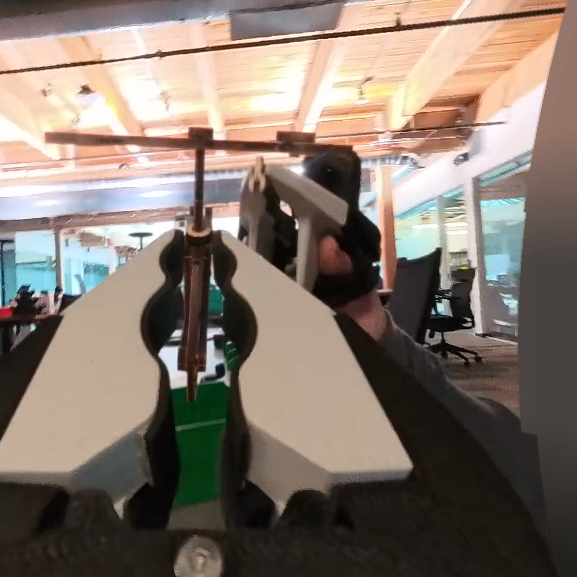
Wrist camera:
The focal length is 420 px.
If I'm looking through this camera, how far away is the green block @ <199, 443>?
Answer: 52.2 cm
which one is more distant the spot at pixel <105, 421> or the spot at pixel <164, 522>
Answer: the spot at pixel <164, 522>
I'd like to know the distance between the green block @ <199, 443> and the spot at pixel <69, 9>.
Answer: 268.1 cm
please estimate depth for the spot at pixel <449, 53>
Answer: 472.9 cm
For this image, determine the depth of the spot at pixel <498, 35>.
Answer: 493.2 cm
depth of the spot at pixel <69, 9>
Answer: 216.3 cm
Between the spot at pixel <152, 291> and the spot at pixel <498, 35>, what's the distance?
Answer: 594.1 cm
